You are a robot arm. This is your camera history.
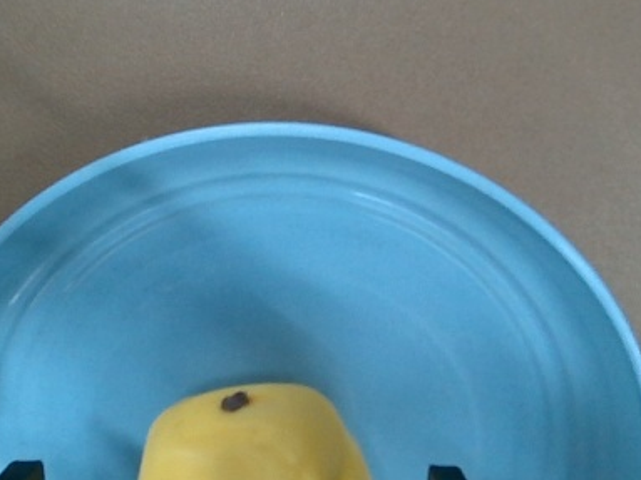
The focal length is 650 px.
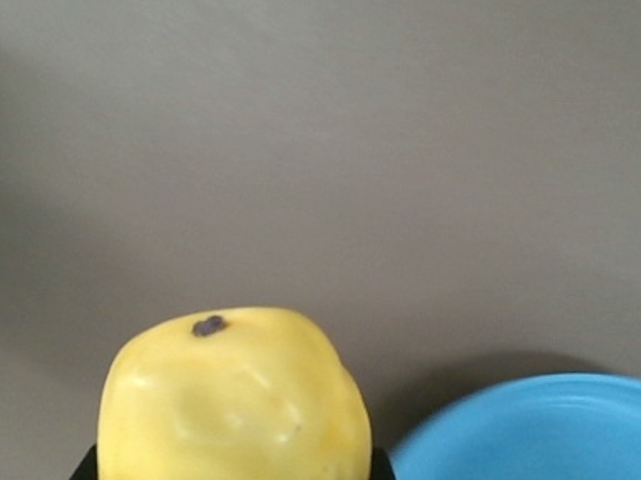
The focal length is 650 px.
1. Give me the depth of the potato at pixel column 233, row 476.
~114 mm
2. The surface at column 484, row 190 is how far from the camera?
~307 mm
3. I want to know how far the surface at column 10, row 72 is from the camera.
~328 mm
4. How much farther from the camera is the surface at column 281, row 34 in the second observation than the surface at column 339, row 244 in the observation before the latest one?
143 mm
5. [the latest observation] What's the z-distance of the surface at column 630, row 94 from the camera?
~298 mm
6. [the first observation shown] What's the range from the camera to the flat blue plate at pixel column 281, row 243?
~168 mm
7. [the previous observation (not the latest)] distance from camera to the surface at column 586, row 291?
~161 mm
